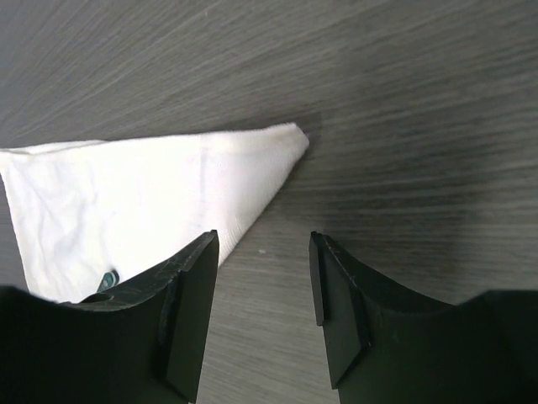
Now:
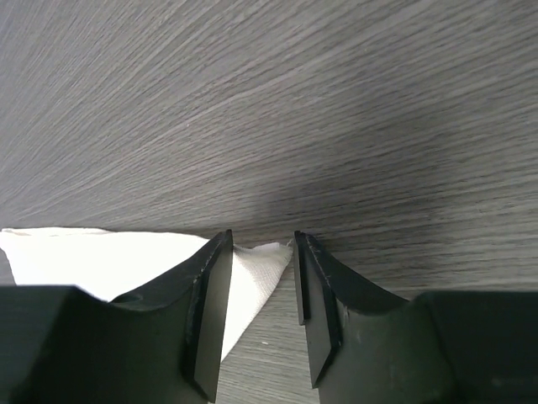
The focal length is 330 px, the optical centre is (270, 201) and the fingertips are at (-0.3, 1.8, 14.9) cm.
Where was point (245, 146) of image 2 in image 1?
[265, 32]
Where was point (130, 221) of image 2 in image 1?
[133, 129]
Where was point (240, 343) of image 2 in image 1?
[236, 255]
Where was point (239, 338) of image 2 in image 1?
[235, 248]
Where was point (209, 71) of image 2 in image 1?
out of view
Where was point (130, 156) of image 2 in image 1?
[140, 55]
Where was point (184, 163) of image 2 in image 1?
[198, 58]
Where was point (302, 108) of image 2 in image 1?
out of view
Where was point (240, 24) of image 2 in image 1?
out of view
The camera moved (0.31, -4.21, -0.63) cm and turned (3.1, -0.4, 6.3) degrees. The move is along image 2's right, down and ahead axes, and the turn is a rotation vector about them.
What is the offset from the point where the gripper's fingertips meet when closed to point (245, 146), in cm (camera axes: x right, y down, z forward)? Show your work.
Match in image 1: (265, 32)
Lens distortion: small
Without the rotation = (265, 32) rotated by (-3.1, 0.4, -6.3) degrees = (250, 55)
Disparity in y = 55 - 146 = -91 px
Pixels from centre = 55 - 201 = -146 px
Depth = (focal length · move down - pixels from centre · move ahead) / disparity = (330 · (-4.21) - (-146) · (-0.63)) / (-91) = (-1389.3 - 91.98) / (-91) = -1481.28 / (-91) = 16.3 cm
Right of the camera = (x - centre x) · depth / focal length = (245 - 270) · 16.3 / 330 = -1.2 cm
Down from the camera = (y - centre y) · depth / focal length = (146 - 201) · 16.3 / 330 = -2.7 cm
Offset = (right, down, depth) - fingertips = (-1.2, -2.7, 16.3) - (-0.3, 1.8, 14.9) = (-0.9, -4.5, 1.4) cm
Between the fingers? no
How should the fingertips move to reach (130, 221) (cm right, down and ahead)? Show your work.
Match in image 1: (133, 129)
Lens distortion: small
Without the rotation = (133, 129) rotated by (-3.1, 0.4, -6.3) degrees = (131, 163)
Disparity in y = 163 - 221 = -58 px
Pixels from centre = 163 - 201 = -38 px
Depth = (focal length · move down - pixels from centre · move ahead) / disparity = (330 · (-4.21) - (-38) · (-0.63)) / (-58) = (-1389.3 - 23.94) / (-58) = -1413.24 / (-58) = 24.4 cm
Right of the camera = (x - centre x) · depth / focal length = (130 - 270) · 24.4 / 330 = -10.4 cm
Down from the camera = (y - centre y) · depth / focal length = (221 - 201) · 24.4 / 330 = 1.5 cm
Offset = (right, down, depth) - fingertips = (-10.4, 1.5, 24.4) - (-0.3, 1.8, 14.9) = (-10.1, -0.3, 9.5) cm
Between the fingers? no
